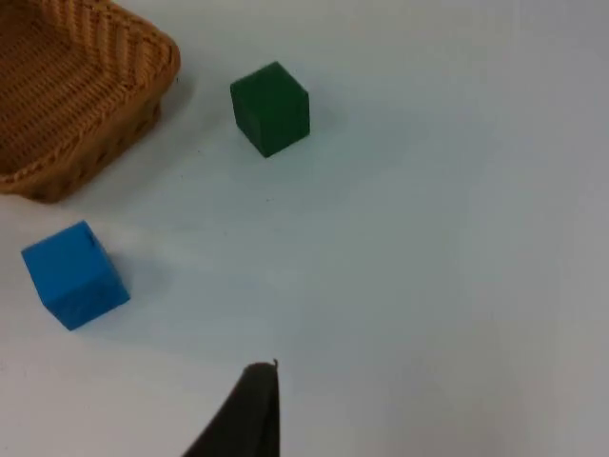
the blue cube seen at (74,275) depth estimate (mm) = 399
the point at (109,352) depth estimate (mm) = 422
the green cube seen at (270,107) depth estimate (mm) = 473
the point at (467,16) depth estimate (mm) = 592
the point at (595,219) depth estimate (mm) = 465
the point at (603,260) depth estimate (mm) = 446
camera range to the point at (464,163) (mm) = 499
